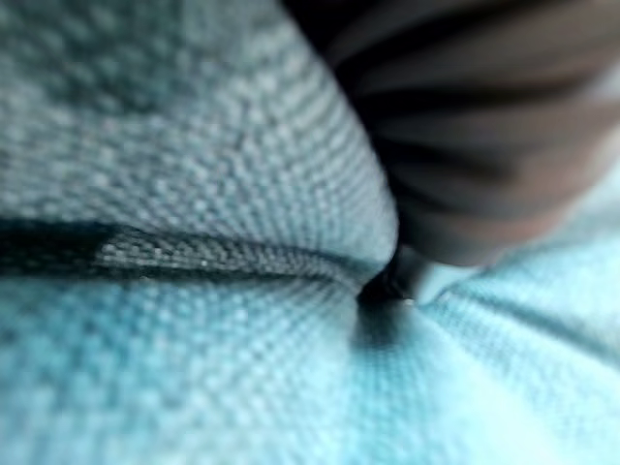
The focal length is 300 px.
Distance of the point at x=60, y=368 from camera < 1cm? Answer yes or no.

No.

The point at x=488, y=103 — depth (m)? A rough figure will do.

0.04

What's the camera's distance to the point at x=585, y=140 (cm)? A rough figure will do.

4

